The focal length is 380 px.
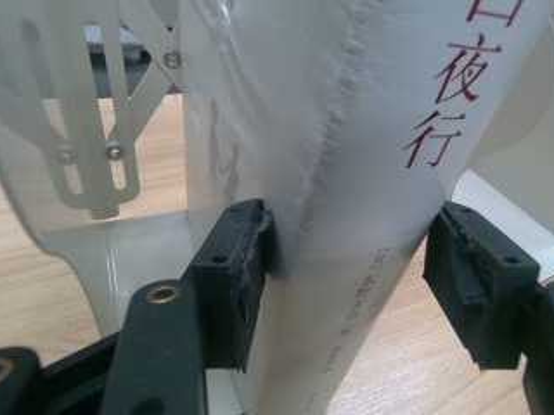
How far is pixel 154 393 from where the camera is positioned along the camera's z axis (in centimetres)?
4.7

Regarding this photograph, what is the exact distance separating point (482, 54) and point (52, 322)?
206 mm

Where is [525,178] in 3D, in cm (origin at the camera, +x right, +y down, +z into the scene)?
(20.0, -2.3, 28.6)

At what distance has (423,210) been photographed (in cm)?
7.9

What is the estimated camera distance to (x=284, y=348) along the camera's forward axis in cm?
10.0

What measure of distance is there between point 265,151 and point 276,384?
0.075 metres

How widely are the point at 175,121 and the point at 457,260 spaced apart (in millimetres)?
295

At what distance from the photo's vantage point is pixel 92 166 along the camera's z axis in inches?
8.01

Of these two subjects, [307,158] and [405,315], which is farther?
[405,315]

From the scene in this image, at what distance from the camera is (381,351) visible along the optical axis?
0.632 feet

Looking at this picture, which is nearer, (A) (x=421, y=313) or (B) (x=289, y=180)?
(B) (x=289, y=180)

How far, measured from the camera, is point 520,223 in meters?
0.282

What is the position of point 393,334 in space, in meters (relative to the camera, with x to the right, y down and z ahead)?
(0.064, 0.070, 0.201)

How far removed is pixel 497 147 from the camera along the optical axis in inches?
8.16

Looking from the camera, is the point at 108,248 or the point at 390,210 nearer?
the point at 390,210

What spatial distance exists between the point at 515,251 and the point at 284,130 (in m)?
0.052

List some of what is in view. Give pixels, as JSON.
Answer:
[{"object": "metal book stand", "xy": [70, 130]}]

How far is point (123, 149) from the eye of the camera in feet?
0.692
